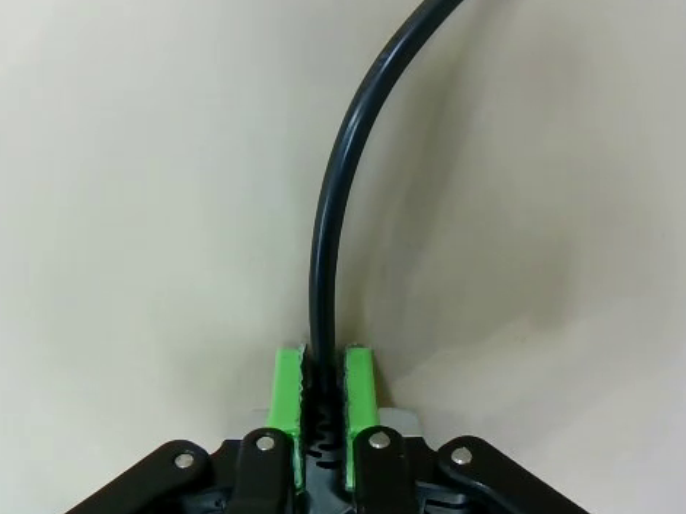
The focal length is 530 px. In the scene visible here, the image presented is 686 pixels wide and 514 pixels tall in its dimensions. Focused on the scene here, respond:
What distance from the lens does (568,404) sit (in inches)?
6.20

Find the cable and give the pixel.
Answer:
(332, 200)

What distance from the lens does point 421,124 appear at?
13.4 cm

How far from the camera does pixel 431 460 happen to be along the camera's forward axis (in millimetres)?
103

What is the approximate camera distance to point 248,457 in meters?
0.10

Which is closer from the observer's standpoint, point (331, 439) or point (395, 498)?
point (395, 498)

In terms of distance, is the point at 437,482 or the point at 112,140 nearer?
the point at 437,482

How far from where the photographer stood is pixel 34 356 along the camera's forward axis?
6.82 inches

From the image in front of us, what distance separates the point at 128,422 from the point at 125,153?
10.0 cm

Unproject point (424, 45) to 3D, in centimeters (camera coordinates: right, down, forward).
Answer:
(2.1, -5.4, 12.7)

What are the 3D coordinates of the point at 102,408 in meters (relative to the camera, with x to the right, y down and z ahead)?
(-0.089, 0.057, 0.177)

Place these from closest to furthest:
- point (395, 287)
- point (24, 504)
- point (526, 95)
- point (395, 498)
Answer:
point (395, 498) < point (526, 95) < point (395, 287) < point (24, 504)

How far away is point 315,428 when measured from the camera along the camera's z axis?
13.7cm

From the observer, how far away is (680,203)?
13.2 cm

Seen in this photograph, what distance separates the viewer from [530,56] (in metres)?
0.12

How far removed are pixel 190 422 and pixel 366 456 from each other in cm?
9.7

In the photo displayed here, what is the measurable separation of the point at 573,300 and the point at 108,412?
0.539ft
